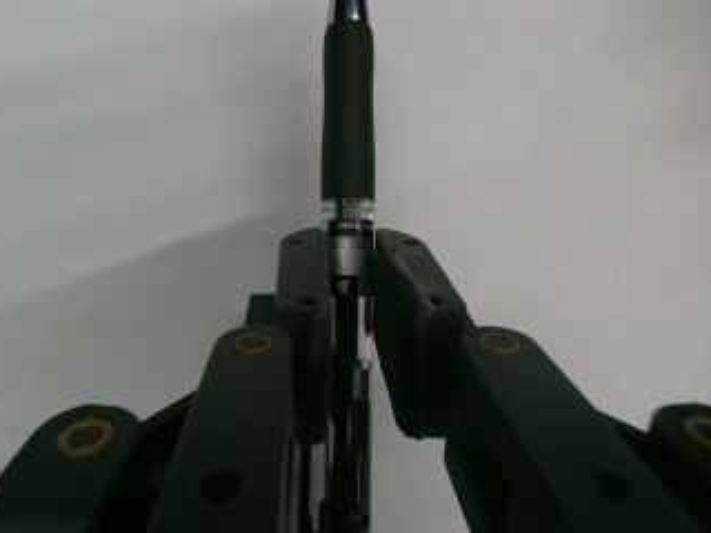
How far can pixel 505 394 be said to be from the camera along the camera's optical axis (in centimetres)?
6.4

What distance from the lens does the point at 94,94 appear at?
11.3 cm

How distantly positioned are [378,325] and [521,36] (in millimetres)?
114

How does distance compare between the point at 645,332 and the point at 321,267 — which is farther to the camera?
the point at 645,332

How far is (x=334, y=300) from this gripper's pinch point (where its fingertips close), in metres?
0.021

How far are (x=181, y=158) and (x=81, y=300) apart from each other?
0.138 feet

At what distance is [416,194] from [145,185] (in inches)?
2.86

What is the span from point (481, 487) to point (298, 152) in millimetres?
92

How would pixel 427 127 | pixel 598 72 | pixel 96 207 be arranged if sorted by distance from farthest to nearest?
pixel 598 72 → pixel 427 127 → pixel 96 207

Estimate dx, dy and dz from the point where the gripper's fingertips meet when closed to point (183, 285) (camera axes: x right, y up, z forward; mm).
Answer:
(-43, -3, 4)

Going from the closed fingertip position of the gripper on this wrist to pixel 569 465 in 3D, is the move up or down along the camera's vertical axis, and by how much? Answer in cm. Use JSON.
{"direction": "down", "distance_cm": 1.9}

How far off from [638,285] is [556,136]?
0.177 feet

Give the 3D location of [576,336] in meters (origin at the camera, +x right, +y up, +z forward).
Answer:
(0.066, -0.021, 0.151)

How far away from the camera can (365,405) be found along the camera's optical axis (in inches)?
3.60

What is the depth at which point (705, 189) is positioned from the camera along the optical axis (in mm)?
173

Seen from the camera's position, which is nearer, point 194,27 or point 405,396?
point 405,396

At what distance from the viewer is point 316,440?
0.080 metres

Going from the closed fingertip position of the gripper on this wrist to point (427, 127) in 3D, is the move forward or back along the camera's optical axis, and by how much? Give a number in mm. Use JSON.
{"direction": "forward", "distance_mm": 30}

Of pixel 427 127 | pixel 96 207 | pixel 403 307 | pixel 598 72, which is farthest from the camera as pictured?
pixel 598 72

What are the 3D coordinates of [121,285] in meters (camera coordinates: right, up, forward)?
(-0.056, -0.005, 0.111)

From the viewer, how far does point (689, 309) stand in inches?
6.53

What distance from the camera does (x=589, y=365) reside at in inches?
5.96

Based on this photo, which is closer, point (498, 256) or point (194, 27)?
point (194, 27)

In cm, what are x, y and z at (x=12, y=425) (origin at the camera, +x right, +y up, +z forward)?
(-7.7, -3.6, 10.1)

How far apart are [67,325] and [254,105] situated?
0.072 m

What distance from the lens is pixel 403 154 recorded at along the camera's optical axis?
138 millimetres

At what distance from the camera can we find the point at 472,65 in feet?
0.487
